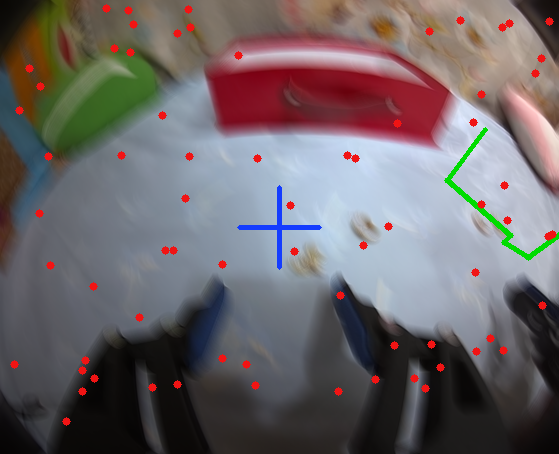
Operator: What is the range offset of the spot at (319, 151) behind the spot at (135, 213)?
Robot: 4.5 cm
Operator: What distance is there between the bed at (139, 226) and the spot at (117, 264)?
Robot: 4.1 cm
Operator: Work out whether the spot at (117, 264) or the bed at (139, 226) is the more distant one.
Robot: the bed at (139, 226)
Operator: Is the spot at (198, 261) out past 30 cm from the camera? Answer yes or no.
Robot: no
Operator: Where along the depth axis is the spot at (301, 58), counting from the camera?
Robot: 35.0 cm
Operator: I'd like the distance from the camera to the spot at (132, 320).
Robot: 11.3 cm
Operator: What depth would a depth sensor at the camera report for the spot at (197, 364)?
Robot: 6.5 cm
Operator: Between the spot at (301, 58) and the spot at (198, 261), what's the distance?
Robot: 44.5 cm
